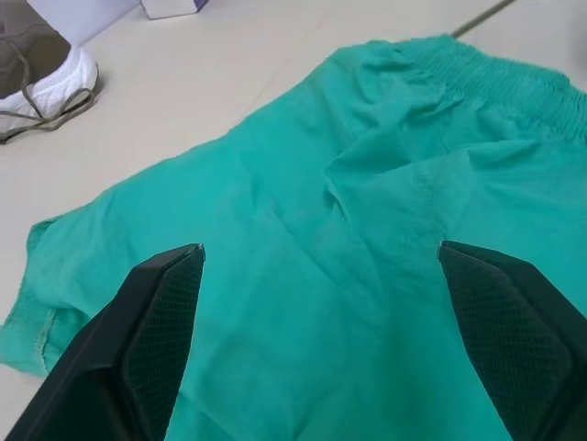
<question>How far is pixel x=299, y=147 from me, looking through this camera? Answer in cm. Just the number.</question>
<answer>24.3</answer>
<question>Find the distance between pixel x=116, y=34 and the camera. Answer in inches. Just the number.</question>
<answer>21.9</answer>
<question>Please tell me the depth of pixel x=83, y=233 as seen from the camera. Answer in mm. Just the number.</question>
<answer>235</answer>
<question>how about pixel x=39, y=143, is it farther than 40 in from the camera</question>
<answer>no</answer>
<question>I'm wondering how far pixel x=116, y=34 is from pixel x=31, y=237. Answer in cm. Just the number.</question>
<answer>43.4</answer>
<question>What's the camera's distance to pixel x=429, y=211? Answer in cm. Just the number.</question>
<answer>17.3</answer>
